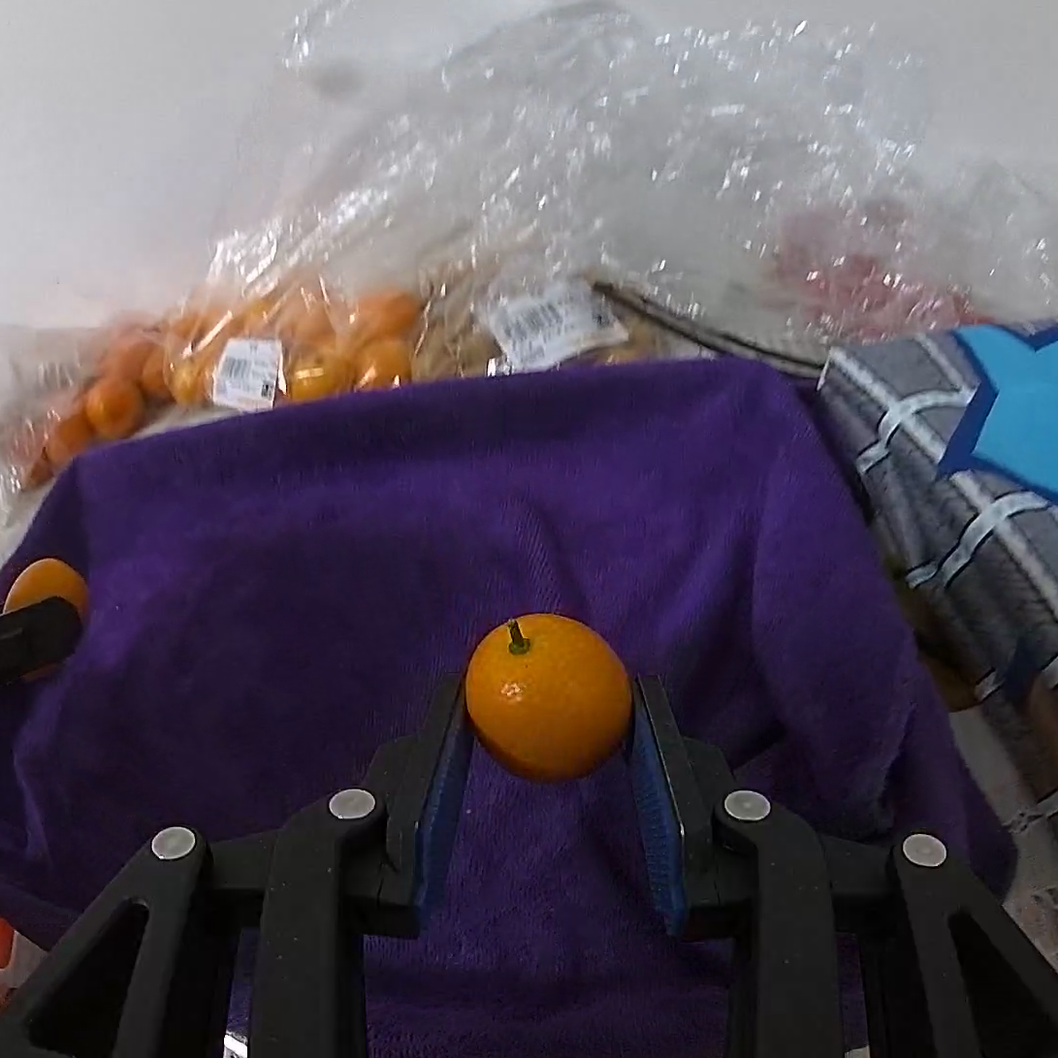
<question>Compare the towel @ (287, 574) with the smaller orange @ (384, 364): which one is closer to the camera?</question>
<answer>towel</answer>
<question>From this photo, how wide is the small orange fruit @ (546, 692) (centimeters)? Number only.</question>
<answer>3.1</answer>
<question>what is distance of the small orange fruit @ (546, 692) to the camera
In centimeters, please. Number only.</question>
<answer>10.2</answer>
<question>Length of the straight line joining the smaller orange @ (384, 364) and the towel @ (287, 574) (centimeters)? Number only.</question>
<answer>10.9</answer>
